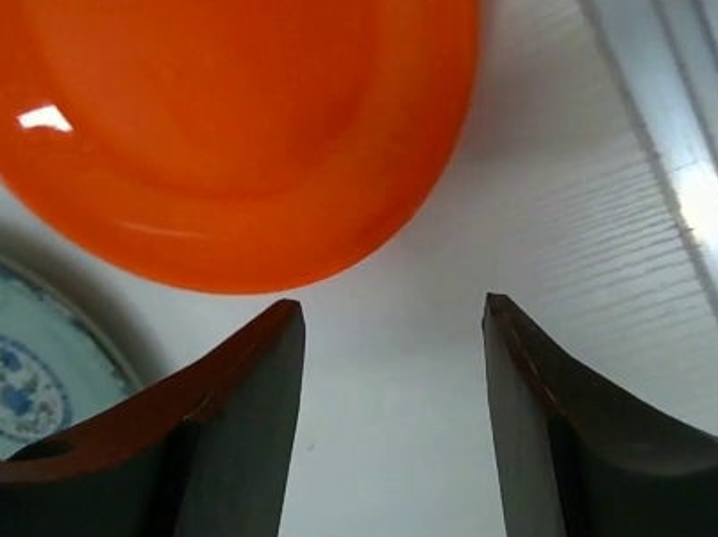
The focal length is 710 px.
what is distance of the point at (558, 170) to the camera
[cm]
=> 17.5 centimetres
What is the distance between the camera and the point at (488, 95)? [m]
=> 0.171 metres
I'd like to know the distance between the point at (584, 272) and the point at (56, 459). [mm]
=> 148 millimetres
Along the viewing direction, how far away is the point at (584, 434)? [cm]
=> 7.4 centimetres
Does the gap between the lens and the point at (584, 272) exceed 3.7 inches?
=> yes
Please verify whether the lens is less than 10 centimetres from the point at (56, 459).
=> yes
